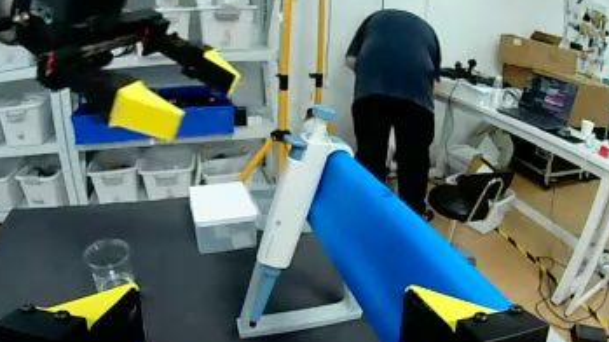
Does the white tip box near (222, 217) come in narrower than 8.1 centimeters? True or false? False
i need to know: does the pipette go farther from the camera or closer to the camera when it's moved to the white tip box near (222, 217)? Farther
